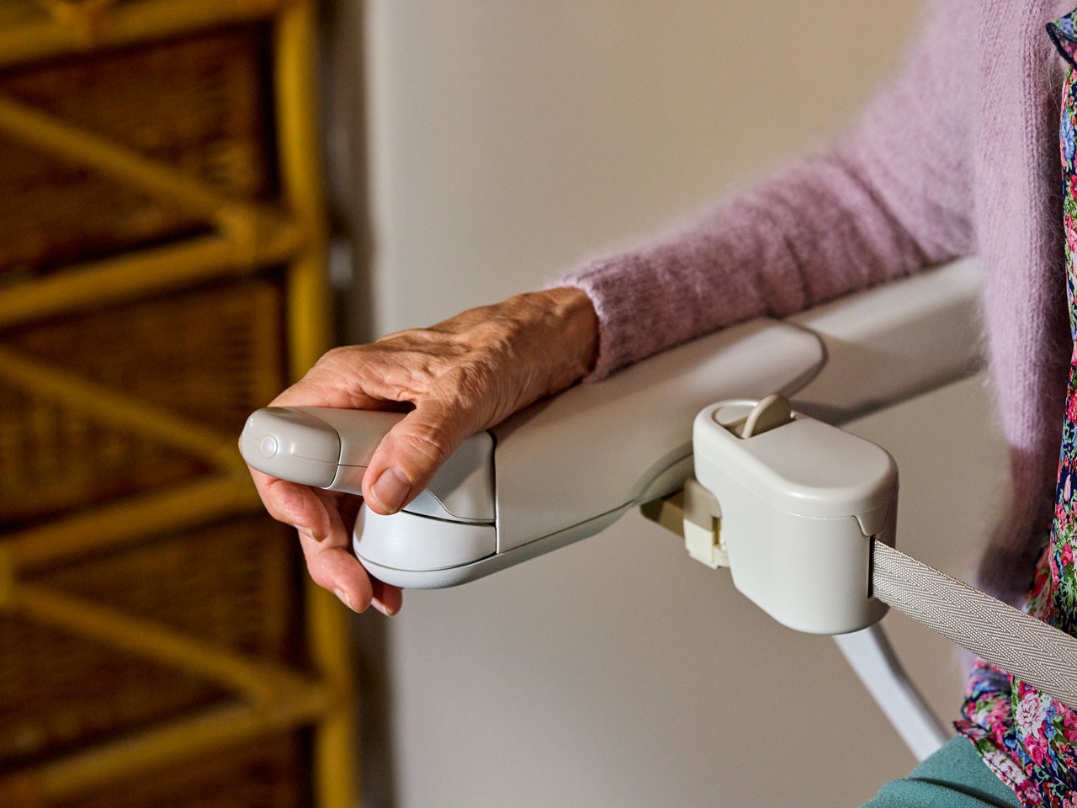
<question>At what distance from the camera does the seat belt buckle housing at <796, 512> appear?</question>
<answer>roughly 66.6 cm</answer>
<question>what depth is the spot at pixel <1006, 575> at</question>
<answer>roughly 82.9 cm</answer>
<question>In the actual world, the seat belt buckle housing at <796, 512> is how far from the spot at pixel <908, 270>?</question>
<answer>roughly 24.6 cm</answer>
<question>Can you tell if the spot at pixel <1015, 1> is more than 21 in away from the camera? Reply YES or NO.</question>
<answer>YES</answer>
